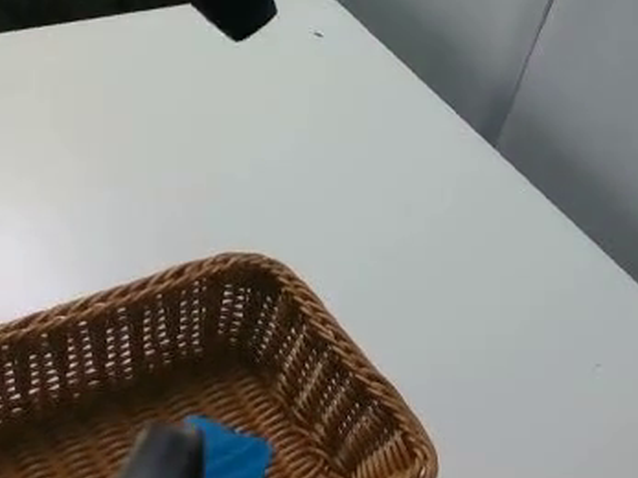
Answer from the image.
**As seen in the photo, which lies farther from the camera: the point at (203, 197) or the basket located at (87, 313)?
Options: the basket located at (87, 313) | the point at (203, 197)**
the point at (203, 197)

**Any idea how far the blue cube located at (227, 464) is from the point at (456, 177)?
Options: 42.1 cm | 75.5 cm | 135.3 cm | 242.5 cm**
42.1 cm

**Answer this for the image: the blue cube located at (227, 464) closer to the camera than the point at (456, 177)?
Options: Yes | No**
Yes

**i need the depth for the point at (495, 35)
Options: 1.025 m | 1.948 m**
1.025 m

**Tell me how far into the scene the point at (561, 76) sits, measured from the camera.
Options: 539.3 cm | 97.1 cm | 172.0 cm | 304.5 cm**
97.1 cm

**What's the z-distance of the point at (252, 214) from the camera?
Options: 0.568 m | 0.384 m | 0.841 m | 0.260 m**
0.841 m

